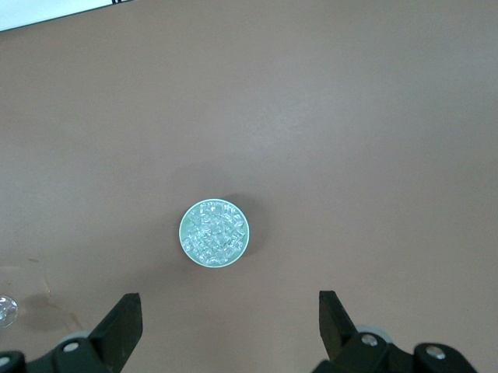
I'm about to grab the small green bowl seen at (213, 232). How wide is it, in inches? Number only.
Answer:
5.3
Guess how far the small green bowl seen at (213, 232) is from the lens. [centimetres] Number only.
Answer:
59.5
